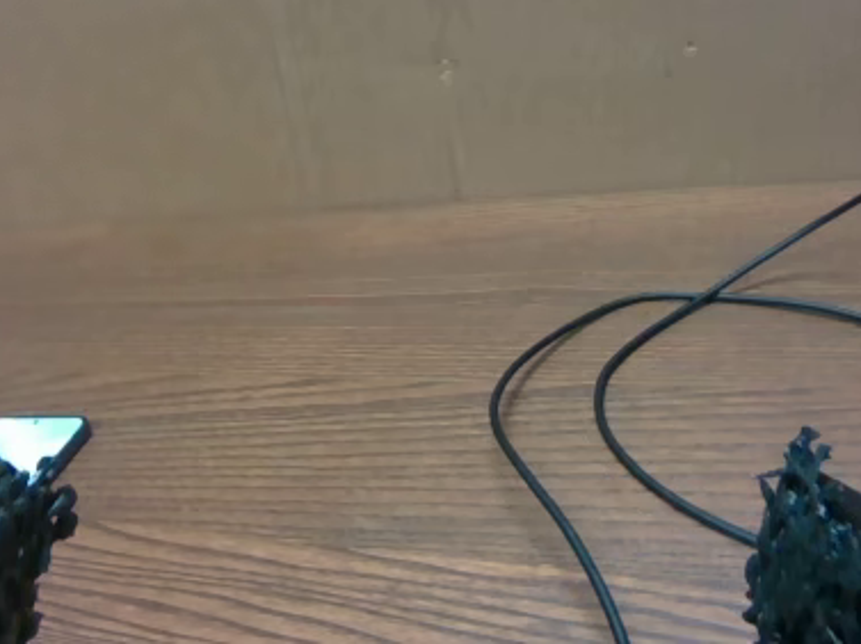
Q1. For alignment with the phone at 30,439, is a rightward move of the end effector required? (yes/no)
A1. no

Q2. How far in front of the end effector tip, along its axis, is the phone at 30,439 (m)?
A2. 0.269 metres.

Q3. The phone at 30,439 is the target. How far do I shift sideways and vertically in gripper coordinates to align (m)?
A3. 0.225 metres left, 0.220 metres down.

